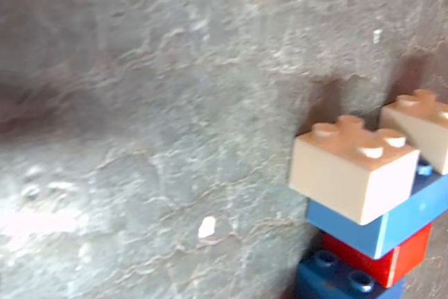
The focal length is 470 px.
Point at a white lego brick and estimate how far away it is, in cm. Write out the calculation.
Location: (352, 167)
Edge pixels: (293, 147), (410, 189)
Apparent size = sqrt((410 - 293)^2 + (189 - 147)^2) = 124 px
Real size: about 4.4 cm
Distance = focal length * real size / apparent size = 470 * 4.4 / 124 = 16.7 cm
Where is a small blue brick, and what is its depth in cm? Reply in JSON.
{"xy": [342, 295], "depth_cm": 18.7}
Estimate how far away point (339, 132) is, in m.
0.174
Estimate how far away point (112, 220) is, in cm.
12.9
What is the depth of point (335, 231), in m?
0.183
